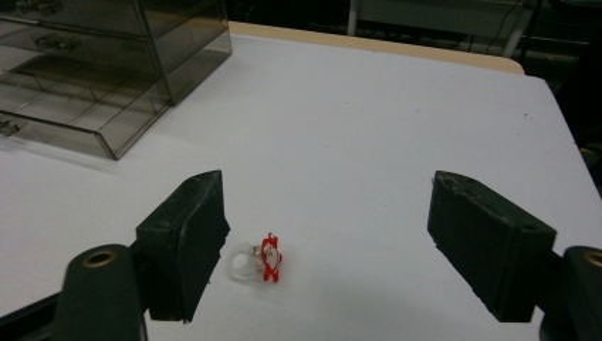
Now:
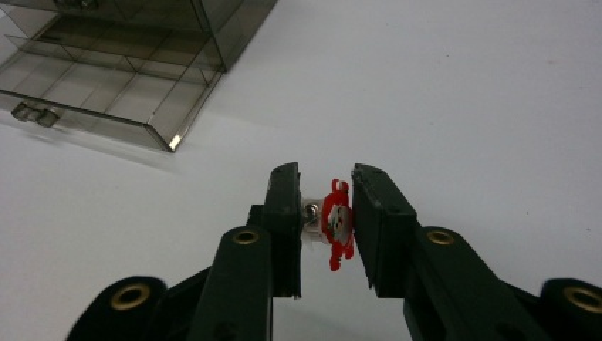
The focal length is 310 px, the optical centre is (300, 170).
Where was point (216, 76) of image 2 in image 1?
[164, 108]
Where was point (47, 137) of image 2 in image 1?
[4, 146]
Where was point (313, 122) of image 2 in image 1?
[236, 144]
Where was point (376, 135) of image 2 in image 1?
[284, 154]
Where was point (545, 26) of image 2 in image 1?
[419, 90]
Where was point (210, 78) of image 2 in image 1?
[159, 109]
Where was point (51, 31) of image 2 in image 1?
[28, 69]
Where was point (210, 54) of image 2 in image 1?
[162, 92]
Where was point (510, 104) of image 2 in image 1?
[386, 137]
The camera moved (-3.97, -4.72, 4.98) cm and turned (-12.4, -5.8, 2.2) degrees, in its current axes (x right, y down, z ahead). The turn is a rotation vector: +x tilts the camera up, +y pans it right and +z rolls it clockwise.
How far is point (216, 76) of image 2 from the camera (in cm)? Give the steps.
Match in image 1: (164, 108)
Lens distortion: small
Without the rotation = (164, 108) rotated by (12.4, 5.8, -2.2) degrees = (189, 43)
Disparity in y = 43 - 76 = -33 px
Pixels from centre = 43 - 170 = -127 px
Depth = (focal length * move down - pixels from centre * move ahead) / disparity = (310 * (-4.72) - (-127) * 4.98) / (-33) = (-1463.2 - (-632.46)) / (-33) = -830.74 / (-33) = 25.2 cm
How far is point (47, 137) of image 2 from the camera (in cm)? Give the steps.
Match in image 1: (4, 146)
Lens distortion: small
Without the rotation = (4, 146) rotated by (12.4, 5.8, -2.2) degrees = (48, 92)
Disparity in y = 92 - 137 = -45 px
Pixels from centre = 92 - 170 = -78 px
Depth = (focal length * move down - pixels from centre * move ahead) / disparity = (310 * (-4.72) - (-78) * 4.98) / (-45) = (-1463.2 - (-388.44)) / (-45) = -1074.76 / (-45) = 23.9 cm
